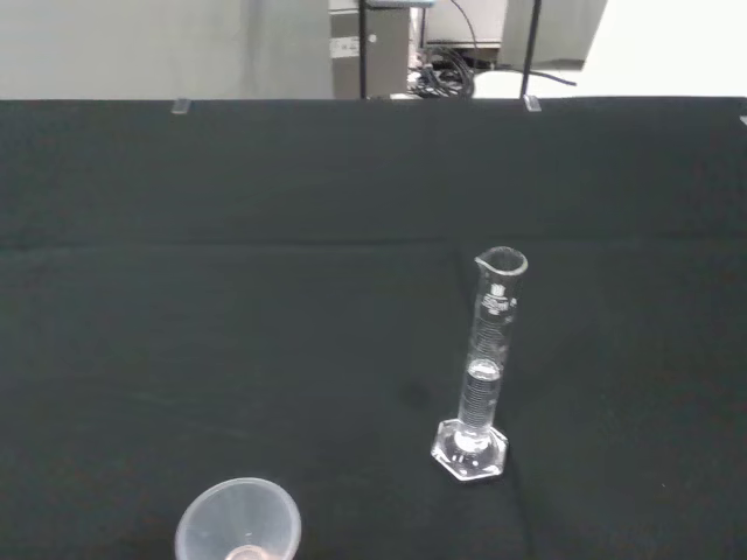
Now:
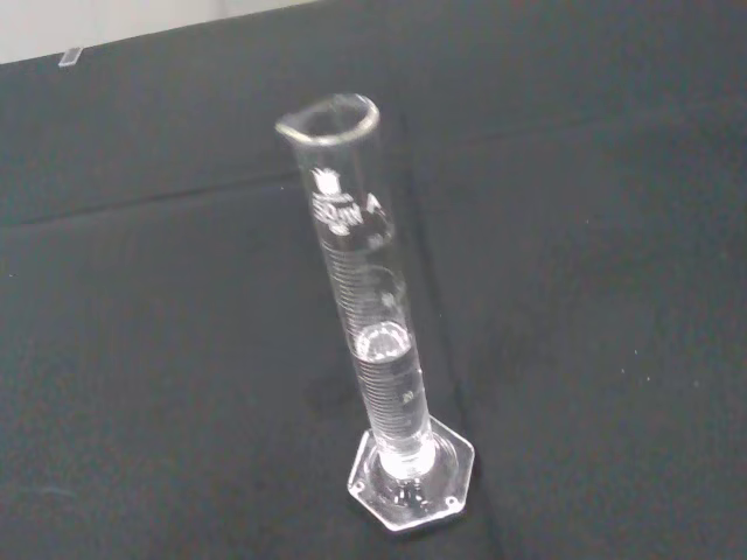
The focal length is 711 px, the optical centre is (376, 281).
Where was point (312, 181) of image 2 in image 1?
[489, 288]
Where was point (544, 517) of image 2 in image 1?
[547, 483]
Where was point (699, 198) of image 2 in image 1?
[647, 306]
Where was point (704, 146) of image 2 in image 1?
[653, 270]
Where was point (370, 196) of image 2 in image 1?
[513, 299]
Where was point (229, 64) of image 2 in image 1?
[314, 140]
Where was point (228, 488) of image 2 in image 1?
[354, 444]
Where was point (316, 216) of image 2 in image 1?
[483, 303]
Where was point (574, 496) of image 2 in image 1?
[564, 474]
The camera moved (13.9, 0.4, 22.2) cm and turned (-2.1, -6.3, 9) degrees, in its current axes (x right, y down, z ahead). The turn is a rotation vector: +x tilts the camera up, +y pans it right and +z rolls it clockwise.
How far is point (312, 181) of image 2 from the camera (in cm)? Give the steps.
In image 1: (489, 288)
Lens distortion: small
Without the rotation = (489, 288) rotated by (2.1, 6.3, -9) degrees = (568, 237)
Shift in x = 568 − 312 = 256 px
Pixels from centre = 568 − 376 = 192 px
Depth = (focal length × move right − pixels from centre × move ahead) ÷ shift = (711 × 13.9 − 192 × 22.2) ÷ 256 = (9882.9 − 4262.4) ÷ 256 = 5620.5 ÷ 256 = 22.0 cm
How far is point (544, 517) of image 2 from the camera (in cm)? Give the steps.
In image 1: (547, 483)
Lens distortion: small
Without the rotation = (547, 483) rotated by (2.1, 6.3, -9) degrees = (659, 426)
Shift in x = 659 − 544 = 115 px
Pixels from centre = 659 − 376 = 283 px
Depth = (focal length × move right − pixels from centre × move ahead) ÷ shift = (711 × 13.9 − 283 × 22.2) ÷ 115 = (9882.9 − 6282.6) ÷ 115 = 3600.3 ÷ 115 = 31.3 cm
